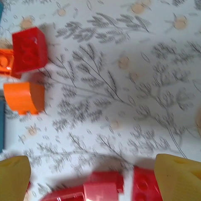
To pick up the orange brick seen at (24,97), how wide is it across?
0.041 m

